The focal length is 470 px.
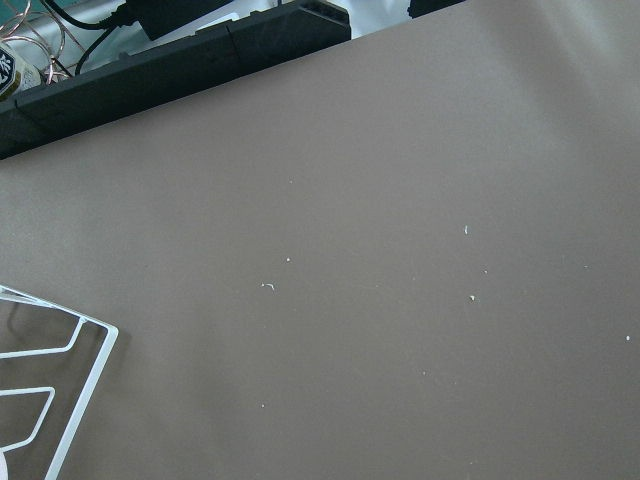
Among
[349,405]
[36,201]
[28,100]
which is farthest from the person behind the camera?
[36,201]

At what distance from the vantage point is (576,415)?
1.116ft

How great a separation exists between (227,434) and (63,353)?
14.9 cm

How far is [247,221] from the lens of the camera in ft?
1.289

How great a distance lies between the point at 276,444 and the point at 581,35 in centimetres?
43.8

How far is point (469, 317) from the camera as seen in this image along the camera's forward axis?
362mm

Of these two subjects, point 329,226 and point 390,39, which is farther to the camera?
point 390,39

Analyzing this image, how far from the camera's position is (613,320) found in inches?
13.99

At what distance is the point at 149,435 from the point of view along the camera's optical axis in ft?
1.163

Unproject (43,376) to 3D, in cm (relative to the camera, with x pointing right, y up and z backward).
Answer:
(-22.1, -10.7, -36.9)

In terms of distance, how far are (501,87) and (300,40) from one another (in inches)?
7.19

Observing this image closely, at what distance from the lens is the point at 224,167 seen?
1.334 feet

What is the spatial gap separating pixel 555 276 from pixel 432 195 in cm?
11.5

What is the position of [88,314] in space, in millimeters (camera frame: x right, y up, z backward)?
(-190, -59, -380)

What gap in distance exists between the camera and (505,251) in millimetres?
374

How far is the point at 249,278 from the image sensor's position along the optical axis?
38.0 centimetres

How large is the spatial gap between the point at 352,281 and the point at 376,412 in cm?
10.1

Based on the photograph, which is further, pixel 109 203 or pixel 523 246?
pixel 109 203

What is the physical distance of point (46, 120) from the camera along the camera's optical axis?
399 millimetres

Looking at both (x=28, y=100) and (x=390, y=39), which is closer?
(x=28, y=100)

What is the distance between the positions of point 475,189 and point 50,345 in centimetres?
37.1

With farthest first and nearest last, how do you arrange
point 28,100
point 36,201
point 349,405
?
point 36,201 → point 28,100 → point 349,405

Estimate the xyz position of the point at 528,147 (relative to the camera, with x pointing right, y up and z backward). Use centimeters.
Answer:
(17.7, 8.1, -39.5)
